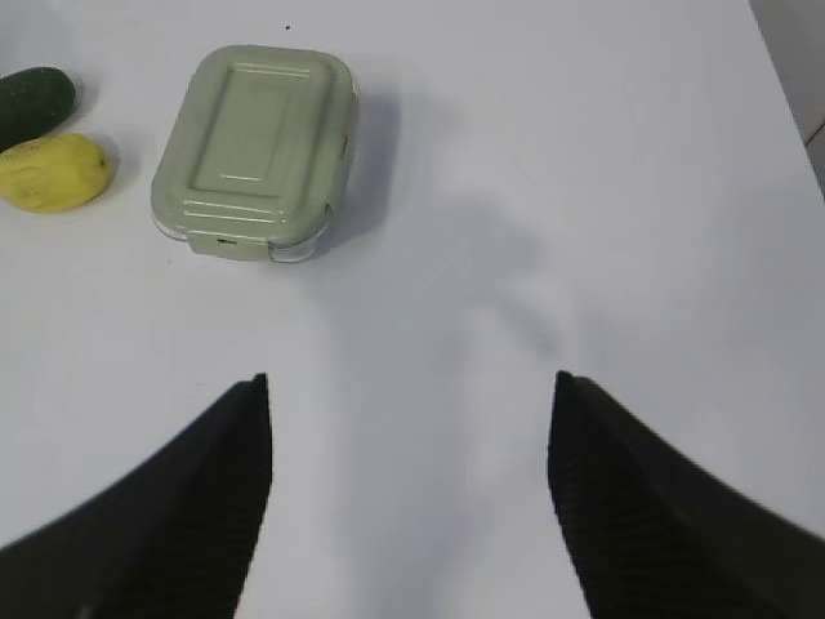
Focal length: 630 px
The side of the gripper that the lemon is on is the left.
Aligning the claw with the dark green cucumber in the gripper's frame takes 243 mm left and 13 mm up.
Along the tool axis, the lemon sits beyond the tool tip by 288 mm.
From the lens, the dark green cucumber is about 426 mm away.
